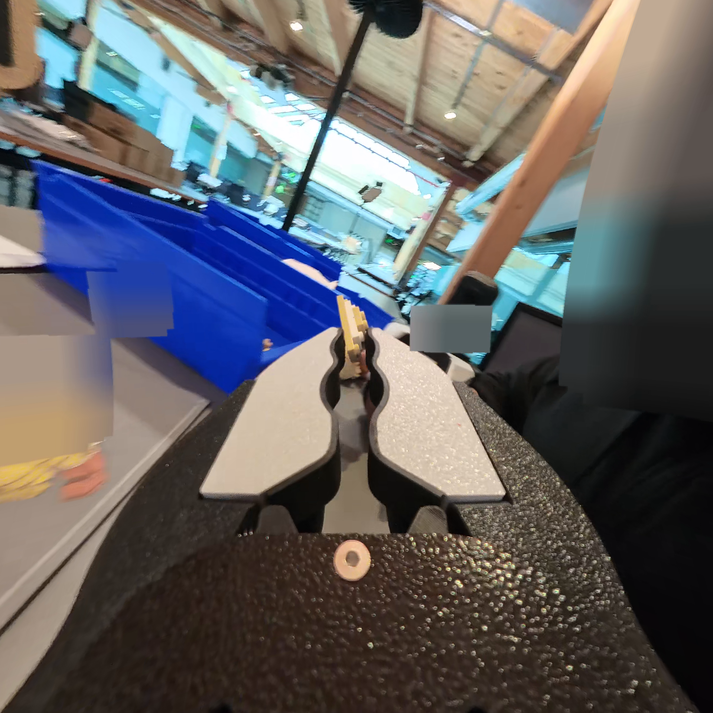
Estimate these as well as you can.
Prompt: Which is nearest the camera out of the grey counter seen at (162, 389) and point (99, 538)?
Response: It's point (99, 538).

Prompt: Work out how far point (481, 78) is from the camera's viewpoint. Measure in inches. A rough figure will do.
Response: Maybe 147 in.

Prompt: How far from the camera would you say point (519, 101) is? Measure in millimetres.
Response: 3347 mm.

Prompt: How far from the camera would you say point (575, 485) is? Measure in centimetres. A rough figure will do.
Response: Maybe 28 cm.

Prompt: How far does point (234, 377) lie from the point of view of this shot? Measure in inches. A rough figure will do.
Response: 11 in.

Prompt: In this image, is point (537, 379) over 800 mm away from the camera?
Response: Nope

